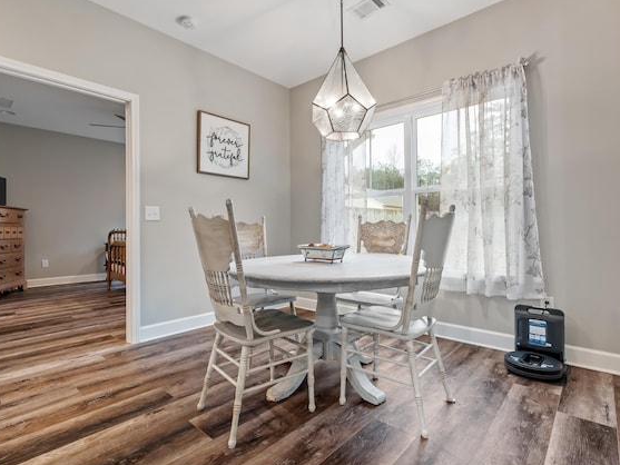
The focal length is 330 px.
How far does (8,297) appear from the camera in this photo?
4498mm

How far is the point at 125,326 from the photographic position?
3.22 m

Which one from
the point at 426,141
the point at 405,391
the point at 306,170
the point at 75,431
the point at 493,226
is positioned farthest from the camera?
the point at 306,170

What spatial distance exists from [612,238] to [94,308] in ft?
16.0

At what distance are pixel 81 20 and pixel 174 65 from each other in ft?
2.34

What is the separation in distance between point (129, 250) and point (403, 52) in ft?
9.81

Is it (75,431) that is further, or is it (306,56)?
(306,56)

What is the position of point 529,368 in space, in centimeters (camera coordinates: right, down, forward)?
(133, 83, 203)

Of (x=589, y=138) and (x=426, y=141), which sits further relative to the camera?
(x=426, y=141)

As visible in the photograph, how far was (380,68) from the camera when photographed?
327cm

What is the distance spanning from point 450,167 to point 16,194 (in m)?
6.30

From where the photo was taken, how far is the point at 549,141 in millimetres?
2341

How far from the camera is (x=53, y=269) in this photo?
5.58 metres

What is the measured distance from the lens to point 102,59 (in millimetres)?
2573

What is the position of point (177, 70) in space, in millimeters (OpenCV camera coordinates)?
(-1202, -1470, 3022)

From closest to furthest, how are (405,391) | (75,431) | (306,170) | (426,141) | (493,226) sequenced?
(75,431) < (405,391) < (493,226) < (426,141) < (306,170)

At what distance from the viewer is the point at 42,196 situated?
18.0ft

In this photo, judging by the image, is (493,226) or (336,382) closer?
(336,382)

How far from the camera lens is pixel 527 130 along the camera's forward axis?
238 centimetres

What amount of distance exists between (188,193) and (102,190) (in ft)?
13.4

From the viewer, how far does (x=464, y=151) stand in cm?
270

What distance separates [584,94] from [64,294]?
6.17 metres

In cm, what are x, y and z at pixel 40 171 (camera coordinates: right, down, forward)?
(-442, -99, 545)
